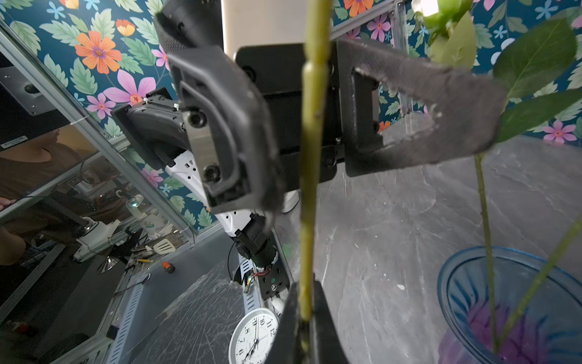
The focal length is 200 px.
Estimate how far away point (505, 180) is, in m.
0.475
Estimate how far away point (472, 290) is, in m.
0.198
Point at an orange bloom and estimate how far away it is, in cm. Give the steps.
Pixel: (94, 48)
Edges: (90, 69), (105, 37)
Apparent size = sqrt((105 - 90)^2 + (69 - 37)^2) = 35 px
Real size ≈ 8.7 cm
Distance from the camera = focal length * real size / apparent size = 200 * 8.7 / 35 = 49.7 cm
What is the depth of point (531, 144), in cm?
51.9
